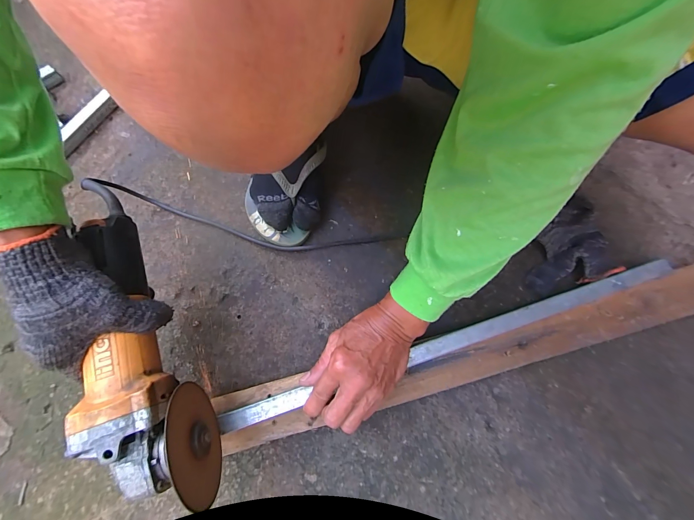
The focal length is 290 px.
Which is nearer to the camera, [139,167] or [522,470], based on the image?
[522,470]

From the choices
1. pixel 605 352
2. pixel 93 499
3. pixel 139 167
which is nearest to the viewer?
pixel 93 499

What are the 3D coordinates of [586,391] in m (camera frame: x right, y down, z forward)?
(0.293, 0.161, 0.359)

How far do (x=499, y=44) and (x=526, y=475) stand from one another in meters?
0.42

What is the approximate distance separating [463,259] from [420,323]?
0.302 ft

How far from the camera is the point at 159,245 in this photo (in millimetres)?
418

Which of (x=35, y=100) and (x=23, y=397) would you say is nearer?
(x=35, y=100)

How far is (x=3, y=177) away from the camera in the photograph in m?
0.21

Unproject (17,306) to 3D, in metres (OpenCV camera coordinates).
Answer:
(-0.252, 0.036, 0.225)

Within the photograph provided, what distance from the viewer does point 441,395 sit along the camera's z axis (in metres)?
0.36

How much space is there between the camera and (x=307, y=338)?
1.250 ft

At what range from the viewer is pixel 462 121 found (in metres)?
0.24

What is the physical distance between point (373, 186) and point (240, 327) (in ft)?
0.93

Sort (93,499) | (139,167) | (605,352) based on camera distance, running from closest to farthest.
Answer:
(93,499) < (605,352) < (139,167)

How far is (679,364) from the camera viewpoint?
38.2cm

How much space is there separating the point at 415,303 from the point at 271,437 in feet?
0.72

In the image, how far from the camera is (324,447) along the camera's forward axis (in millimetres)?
339

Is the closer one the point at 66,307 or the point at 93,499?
the point at 66,307

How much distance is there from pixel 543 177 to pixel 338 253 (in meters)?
0.27

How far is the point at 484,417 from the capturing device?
0.35 m

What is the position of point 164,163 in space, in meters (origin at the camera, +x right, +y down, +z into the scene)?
(-0.290, -0.153, 0.466)

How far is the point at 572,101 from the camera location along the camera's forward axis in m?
0.17

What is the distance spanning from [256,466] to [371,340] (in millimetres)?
200
